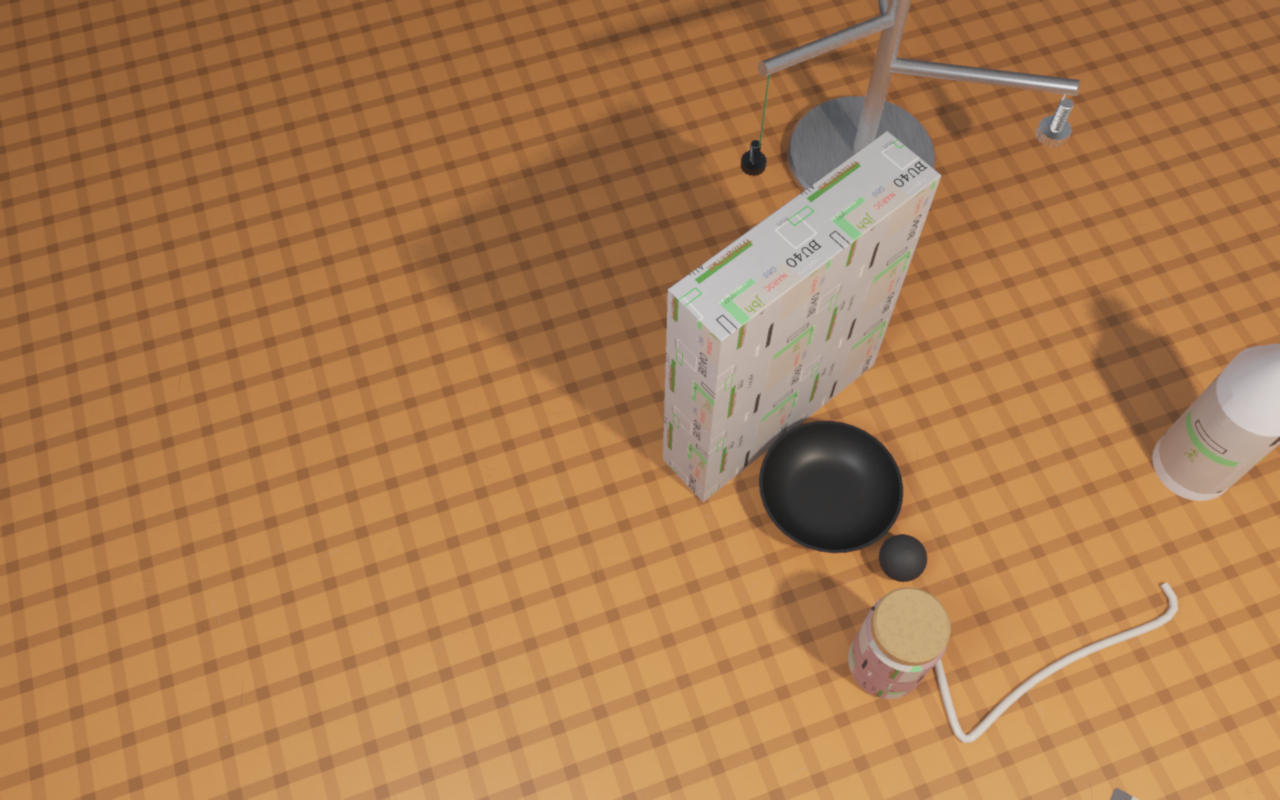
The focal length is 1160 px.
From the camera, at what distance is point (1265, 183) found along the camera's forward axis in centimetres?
116.7

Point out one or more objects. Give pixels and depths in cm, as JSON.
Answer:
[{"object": "bolt", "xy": [753, 160], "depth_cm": 106.1}]

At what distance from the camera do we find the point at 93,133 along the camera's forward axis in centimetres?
120.5

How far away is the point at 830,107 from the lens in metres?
1.197

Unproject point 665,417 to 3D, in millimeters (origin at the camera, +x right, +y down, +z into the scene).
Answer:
(21, 14, 951)

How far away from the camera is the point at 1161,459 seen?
100.8 cm

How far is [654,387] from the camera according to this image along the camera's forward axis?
106.3cm

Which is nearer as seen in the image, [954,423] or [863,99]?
[954,423]

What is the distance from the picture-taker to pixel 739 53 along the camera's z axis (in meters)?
1.251

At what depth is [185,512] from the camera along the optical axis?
1.008 m

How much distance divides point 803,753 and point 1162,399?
468 mm

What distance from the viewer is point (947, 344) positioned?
3.550 feet

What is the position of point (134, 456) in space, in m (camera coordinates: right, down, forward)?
(-0.452, 0.051, 1.033)

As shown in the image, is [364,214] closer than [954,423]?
No

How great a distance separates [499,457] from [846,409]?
1.039 ft

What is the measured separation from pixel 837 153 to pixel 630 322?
0.283 metres

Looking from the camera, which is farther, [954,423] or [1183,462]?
[954,423]

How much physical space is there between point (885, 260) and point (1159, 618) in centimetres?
38.3
